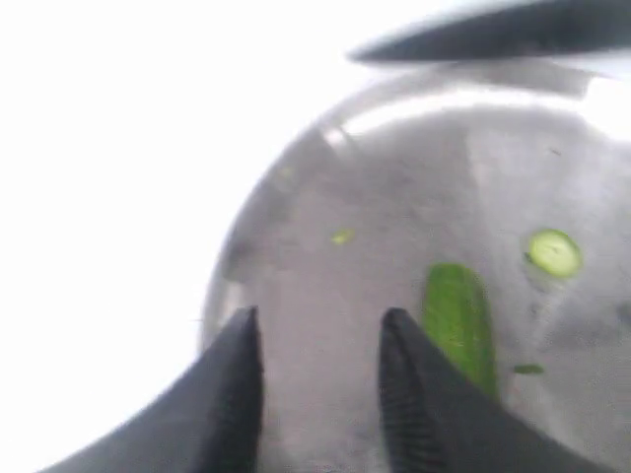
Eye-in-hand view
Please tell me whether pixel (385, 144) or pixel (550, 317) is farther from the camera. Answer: pixel (385, 144)
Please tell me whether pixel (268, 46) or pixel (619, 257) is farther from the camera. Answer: pixel (268, 46)
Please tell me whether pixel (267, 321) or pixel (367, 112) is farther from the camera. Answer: pixel (367, 112)
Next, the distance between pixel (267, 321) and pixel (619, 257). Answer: 15.8 centimeters
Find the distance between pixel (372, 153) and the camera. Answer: 25.0 centimeters
